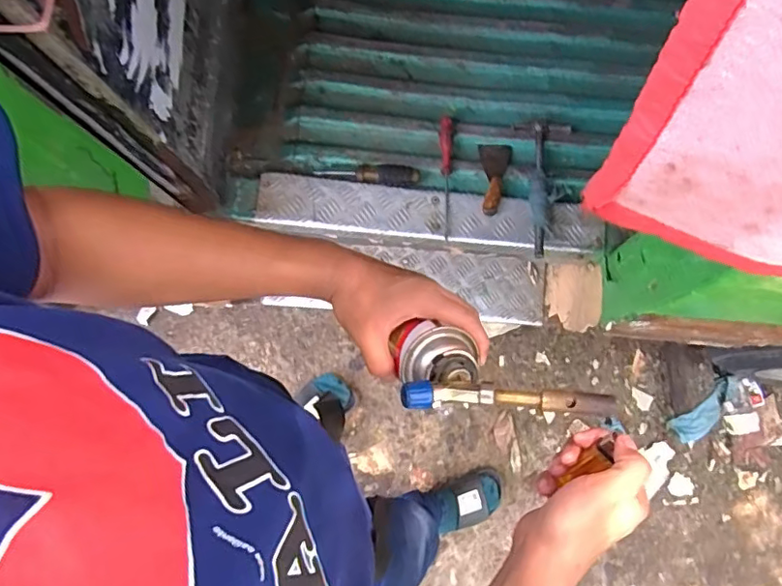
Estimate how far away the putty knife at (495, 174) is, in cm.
96.1
